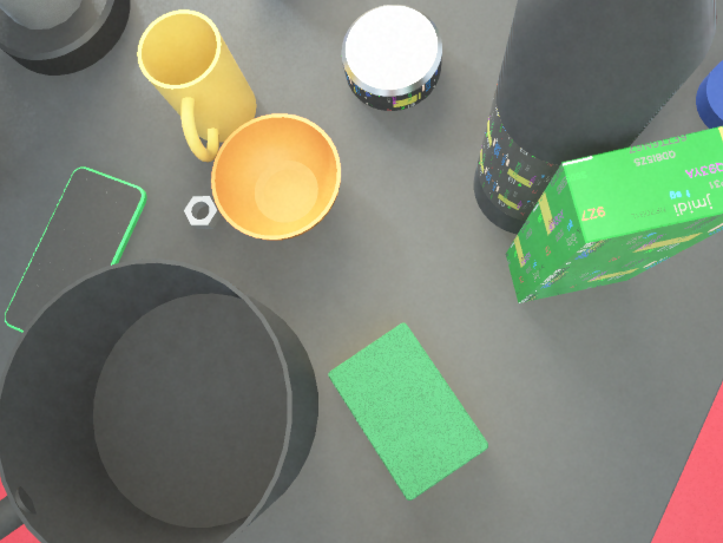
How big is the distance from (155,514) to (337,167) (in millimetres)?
314

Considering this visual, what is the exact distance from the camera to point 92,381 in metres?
0.49

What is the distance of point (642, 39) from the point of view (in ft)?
0.80

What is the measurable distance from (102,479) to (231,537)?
172 mm

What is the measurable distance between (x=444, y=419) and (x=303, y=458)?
111 millimetres

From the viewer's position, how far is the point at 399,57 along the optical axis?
49.8 centimetres

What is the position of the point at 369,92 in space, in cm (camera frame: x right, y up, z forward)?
(0.7, 14.9, 49.8)

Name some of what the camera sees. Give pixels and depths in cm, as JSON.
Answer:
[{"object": "mug", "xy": [209, 96], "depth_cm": 46.3}, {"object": "box", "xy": [635, 210], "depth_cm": 28.5}, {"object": "nut", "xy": [196, 207], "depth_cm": 51.9}, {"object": "can", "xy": [392, 57], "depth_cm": 49.8}]

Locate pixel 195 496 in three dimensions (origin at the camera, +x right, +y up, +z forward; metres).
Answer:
(-0.133, -0.180, 0.475)

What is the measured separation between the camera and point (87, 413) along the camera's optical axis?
48.8cm

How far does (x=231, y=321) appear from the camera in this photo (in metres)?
0.50

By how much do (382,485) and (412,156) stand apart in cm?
27.3

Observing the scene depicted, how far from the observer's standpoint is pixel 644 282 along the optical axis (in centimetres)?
47.7

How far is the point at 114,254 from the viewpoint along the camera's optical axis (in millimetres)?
517

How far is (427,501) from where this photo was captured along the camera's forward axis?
461 millimetres
